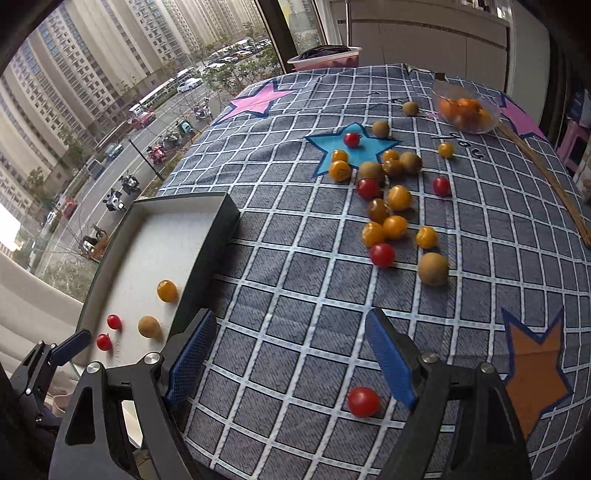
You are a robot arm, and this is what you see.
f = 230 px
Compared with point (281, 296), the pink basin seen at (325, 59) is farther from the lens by 53.6 cm.
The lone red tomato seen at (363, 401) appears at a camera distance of 12.0 cm.
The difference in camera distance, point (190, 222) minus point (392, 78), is -8.5 cm.
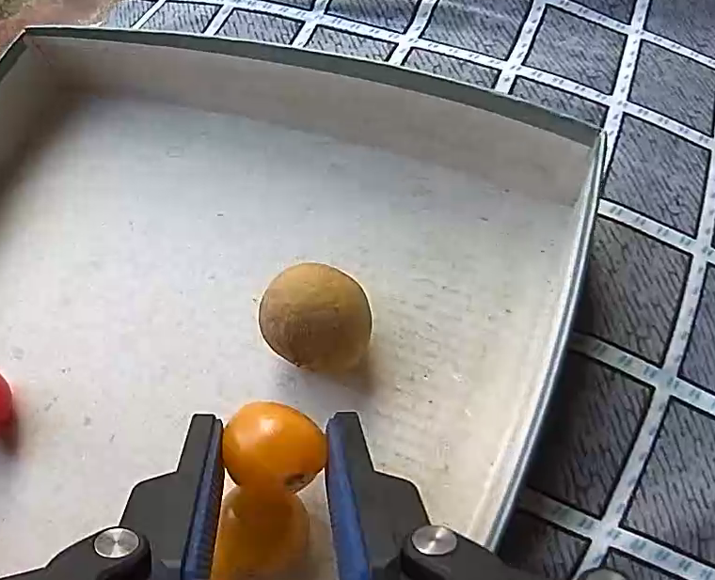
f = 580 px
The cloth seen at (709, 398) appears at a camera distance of 13.7 cm.
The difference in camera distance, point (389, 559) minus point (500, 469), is -5.4 cm.
